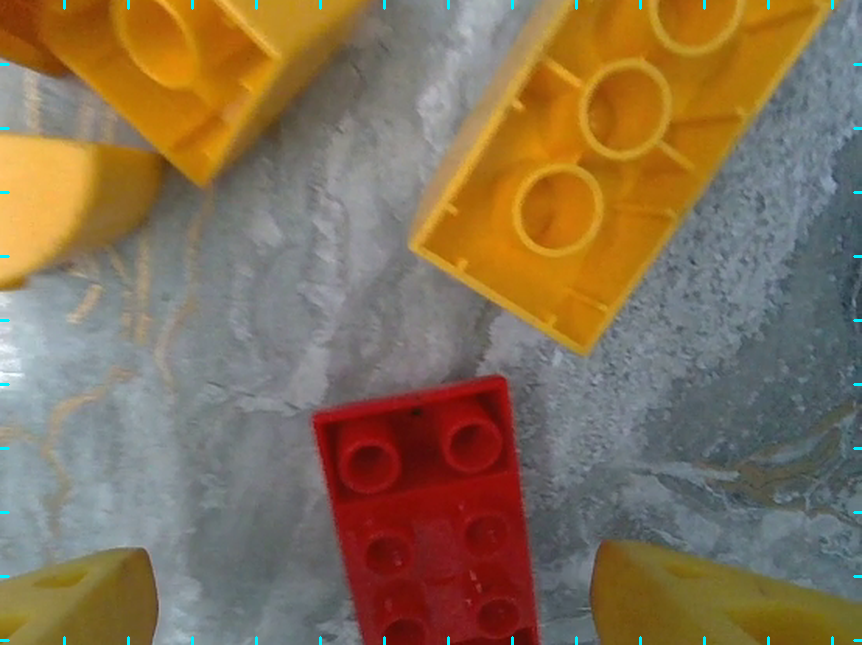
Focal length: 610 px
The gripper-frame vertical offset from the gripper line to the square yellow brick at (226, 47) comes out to 73 mm up.
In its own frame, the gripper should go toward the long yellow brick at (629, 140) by 37 mm to the right and 61 mm up.
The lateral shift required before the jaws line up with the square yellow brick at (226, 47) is 20 mm to the left.
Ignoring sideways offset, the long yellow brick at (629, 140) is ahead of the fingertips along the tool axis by 21 mm.
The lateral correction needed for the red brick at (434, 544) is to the right.
